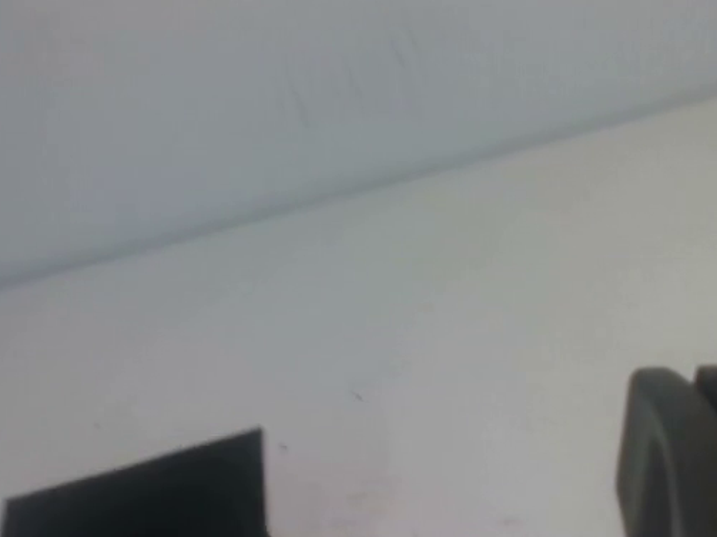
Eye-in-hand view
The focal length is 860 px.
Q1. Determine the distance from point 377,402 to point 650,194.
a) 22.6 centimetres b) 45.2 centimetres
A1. a)

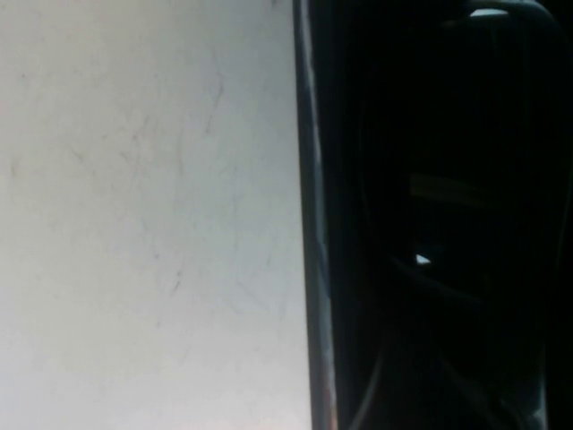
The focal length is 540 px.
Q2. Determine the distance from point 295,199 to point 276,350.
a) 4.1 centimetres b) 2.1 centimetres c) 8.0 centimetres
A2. a)

